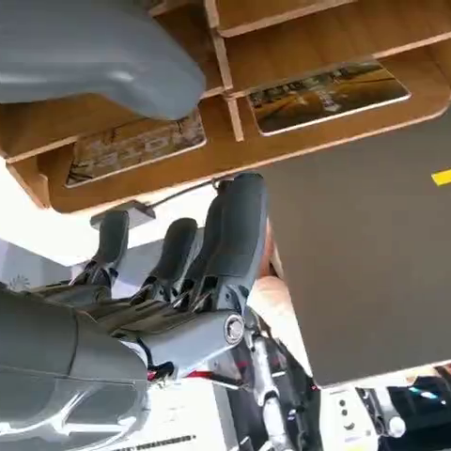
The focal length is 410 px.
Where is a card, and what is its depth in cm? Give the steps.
Location: (354, 88)
Endpoints: (254, 114), (393, 77)
Apparent span = sqrt((393 - 254)^2 + (114 - 77)^2) = 144 px
Real span ≈ 5.4 cm
Distance from the camera = focal length * real span / apparent span = 410 * 5.4 / 144 = 15.4 cm
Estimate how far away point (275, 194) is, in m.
0.388
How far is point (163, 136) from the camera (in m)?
0.159
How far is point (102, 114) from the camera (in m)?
0.180
